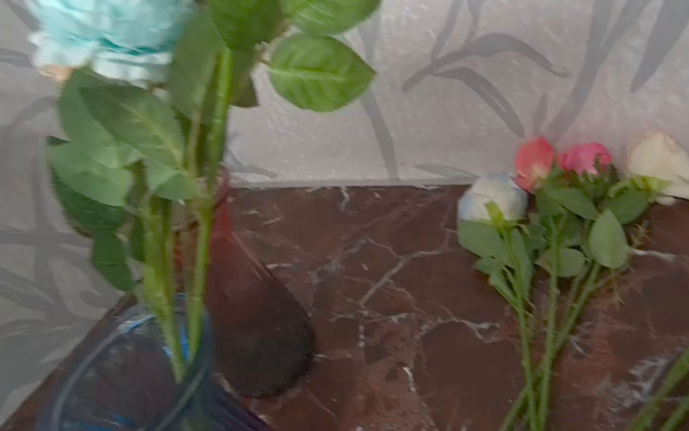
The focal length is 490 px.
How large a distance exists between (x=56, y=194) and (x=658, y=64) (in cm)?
56.9

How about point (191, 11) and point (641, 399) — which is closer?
point (191, 11)

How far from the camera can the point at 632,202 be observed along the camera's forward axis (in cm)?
49.7

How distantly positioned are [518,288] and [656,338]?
0.12 meters

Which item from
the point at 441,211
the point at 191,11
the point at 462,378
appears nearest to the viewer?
the point at 191,11

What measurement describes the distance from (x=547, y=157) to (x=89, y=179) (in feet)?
1.64

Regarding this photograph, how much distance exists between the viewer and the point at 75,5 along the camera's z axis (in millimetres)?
198

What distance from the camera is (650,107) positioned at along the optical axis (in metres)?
0.54

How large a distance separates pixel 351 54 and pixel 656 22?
432 millimetres

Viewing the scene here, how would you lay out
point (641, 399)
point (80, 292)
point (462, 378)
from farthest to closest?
point (80, 292) > point (462, 378) > point (641, 399)

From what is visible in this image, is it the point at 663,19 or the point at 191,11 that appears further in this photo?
the point at 663,19

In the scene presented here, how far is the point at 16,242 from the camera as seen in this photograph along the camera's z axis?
28.35 inches

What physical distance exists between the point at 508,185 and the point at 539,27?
0.17 m

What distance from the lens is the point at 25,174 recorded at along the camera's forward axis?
0.72m

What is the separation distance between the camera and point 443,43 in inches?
23.91

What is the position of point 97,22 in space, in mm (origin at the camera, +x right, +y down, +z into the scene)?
(-102, -75, 200)

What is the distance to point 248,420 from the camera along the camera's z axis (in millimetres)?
340

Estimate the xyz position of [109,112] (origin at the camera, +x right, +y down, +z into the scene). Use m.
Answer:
(-0.105, -0.044, 0.220)

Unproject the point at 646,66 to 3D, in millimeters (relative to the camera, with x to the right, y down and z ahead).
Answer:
(332, -154, 517)

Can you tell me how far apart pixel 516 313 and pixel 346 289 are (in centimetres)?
20.5

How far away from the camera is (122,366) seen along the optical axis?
0.32 m

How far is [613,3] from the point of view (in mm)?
495
